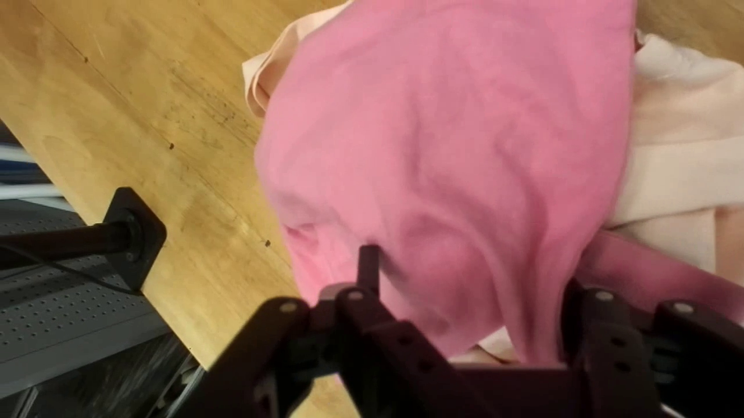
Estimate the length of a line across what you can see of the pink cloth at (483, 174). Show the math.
Actual span ≈ 15.0 cm
Opposite edges: (256, 160), (618, 183)
Span in the image = √((618 − 256)² + (183 − 160)²) = 363 px
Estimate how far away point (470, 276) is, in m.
0.145
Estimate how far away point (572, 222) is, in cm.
13.8
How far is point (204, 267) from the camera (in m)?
0.394
